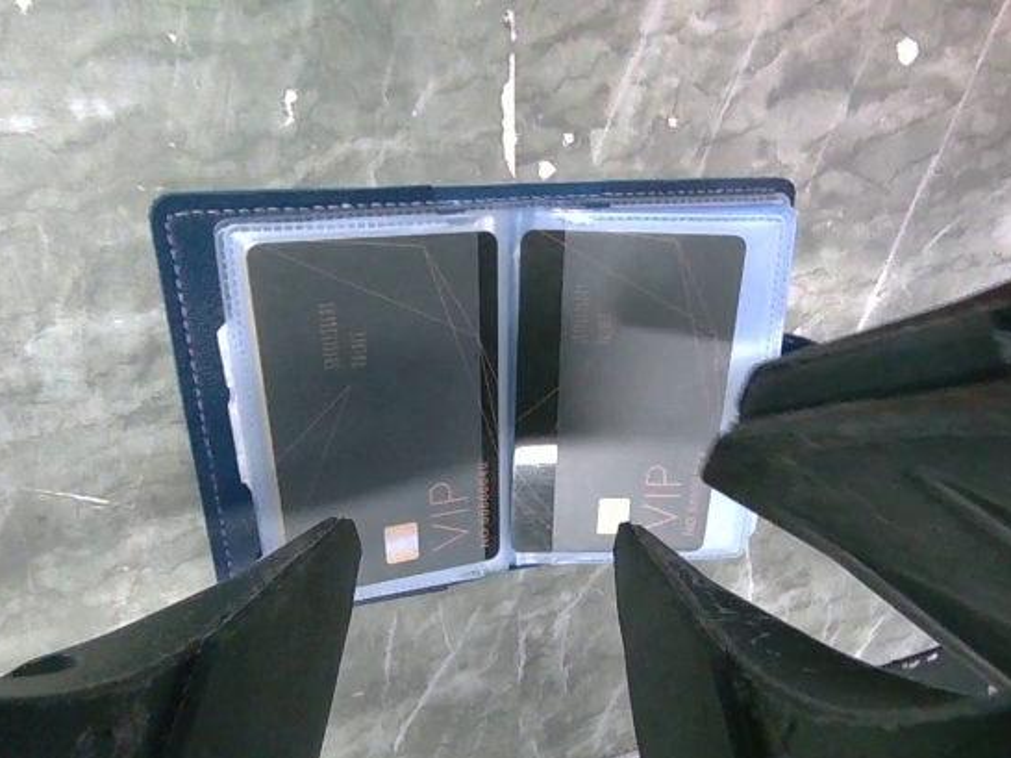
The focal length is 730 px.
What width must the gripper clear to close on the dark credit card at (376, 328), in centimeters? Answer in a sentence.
The dark credit card at (376, 328) is approximately 5.3 centimeters in width.

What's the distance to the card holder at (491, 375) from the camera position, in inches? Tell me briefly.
The depth of the card holder at (491, 375) is 6.9 inches.

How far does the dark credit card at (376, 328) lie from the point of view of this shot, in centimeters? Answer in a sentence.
From the lens, the dark credit card at (376, 328) is about 15.9 centimeters away.

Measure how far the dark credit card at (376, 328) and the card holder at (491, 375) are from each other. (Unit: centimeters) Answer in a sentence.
The vector from the dark credit card at (376, 328) to the card holder at (491, 375) has a length of 3.0 centimeters.

